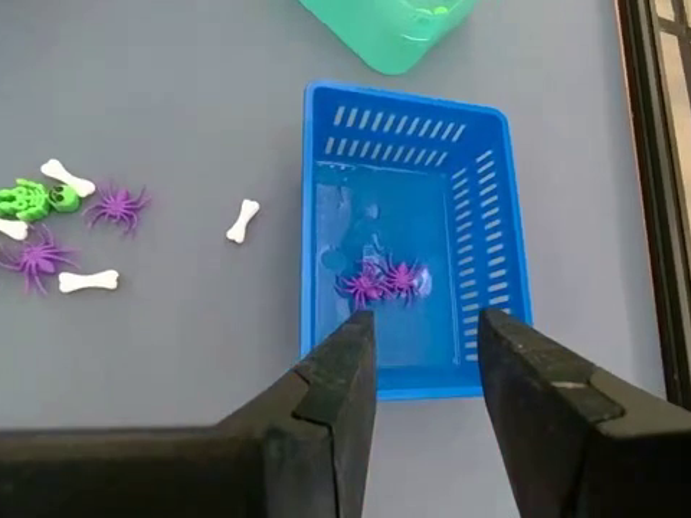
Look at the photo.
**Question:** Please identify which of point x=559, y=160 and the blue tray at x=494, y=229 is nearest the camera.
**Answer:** The blue tray at x=494, y=229 is closer to the camera.

